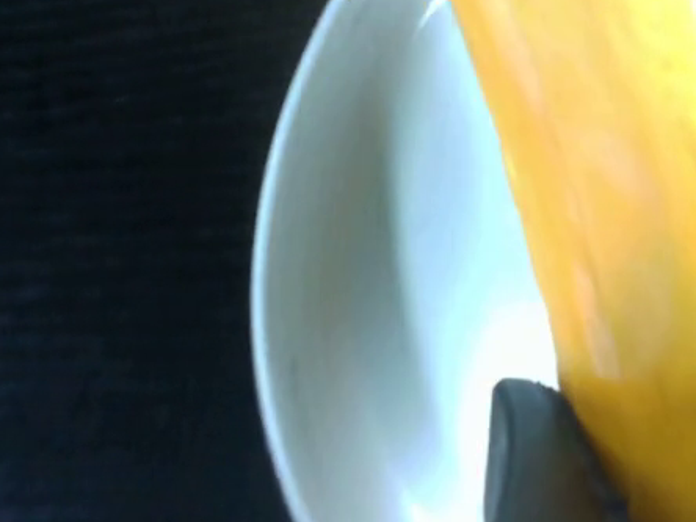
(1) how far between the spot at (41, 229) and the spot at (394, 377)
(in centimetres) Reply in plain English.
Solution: They're about 6.5cm apart.
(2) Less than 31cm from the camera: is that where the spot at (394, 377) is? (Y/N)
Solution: Y
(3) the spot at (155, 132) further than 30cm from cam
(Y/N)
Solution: N
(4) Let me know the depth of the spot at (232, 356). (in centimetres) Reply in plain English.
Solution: Close to 16.3cm.
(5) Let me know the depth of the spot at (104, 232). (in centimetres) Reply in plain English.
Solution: Close to 16.0cm.
